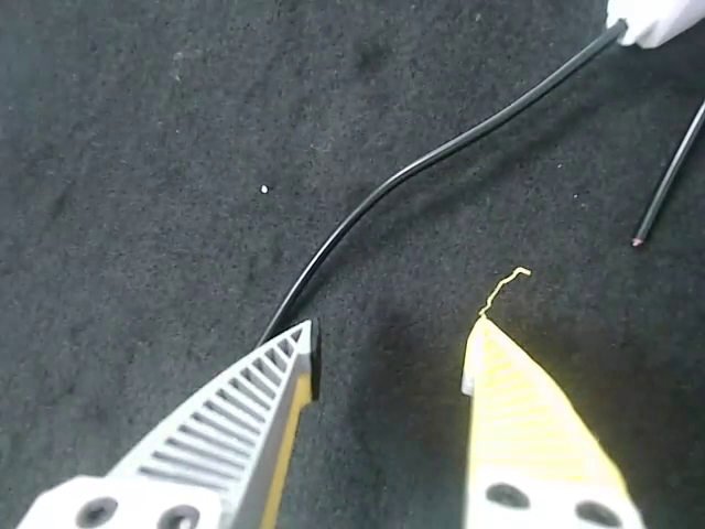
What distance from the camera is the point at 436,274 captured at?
0.141 metres

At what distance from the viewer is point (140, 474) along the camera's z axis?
80 millimetres

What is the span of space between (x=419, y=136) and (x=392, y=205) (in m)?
0.022

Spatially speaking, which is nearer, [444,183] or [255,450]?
[255,450]

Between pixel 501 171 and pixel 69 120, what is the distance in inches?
5.71

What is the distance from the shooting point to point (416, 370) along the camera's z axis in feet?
0.452

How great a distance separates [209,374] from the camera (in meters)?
0.150

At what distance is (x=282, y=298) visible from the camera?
0.487 ft

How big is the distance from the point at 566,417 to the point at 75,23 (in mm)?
199

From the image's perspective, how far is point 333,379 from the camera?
0.466 ft

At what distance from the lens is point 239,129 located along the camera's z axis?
16.0 cm

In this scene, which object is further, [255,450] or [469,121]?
[469,121]

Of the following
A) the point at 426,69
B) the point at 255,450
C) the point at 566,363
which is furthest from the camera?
the point at 426,69

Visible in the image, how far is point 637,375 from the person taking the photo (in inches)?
4.99

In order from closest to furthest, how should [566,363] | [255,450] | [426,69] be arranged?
[255,450] → [566,363] → [426,69]

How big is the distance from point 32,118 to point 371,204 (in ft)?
0.418

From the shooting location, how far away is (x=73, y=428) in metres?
0.156

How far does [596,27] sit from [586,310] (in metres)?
0.080

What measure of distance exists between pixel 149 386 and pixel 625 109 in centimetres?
15.8

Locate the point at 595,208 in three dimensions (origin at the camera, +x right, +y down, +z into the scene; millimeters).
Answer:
(68, -13, 135)

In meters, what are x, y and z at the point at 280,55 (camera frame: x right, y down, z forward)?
(-0.019, -0.065, 0.162)

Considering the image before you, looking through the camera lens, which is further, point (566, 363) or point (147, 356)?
point (147, 356)

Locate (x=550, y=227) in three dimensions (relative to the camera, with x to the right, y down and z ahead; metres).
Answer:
(0.057, -0.008, 0.136)
